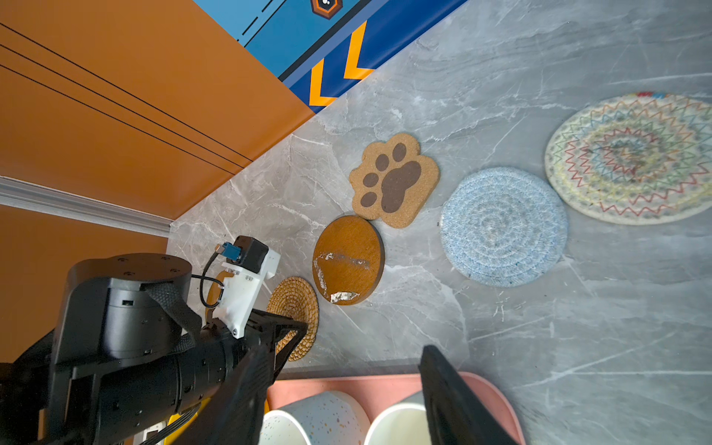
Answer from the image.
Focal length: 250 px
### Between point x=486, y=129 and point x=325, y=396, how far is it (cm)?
31.3

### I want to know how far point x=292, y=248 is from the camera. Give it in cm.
40.7

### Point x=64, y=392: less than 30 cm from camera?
yep

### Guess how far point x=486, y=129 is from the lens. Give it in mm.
274

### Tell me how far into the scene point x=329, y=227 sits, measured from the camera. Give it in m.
0.356

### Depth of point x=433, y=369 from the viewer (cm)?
8.1

